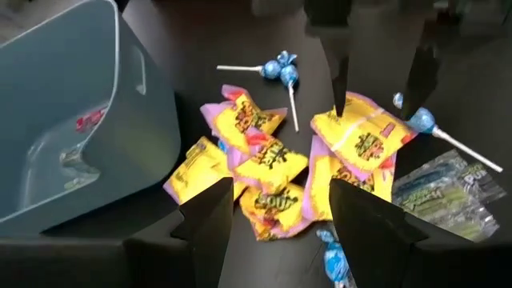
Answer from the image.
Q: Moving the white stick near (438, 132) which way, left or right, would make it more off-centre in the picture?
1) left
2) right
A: 2
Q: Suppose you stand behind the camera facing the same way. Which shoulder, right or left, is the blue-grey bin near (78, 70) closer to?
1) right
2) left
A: 2
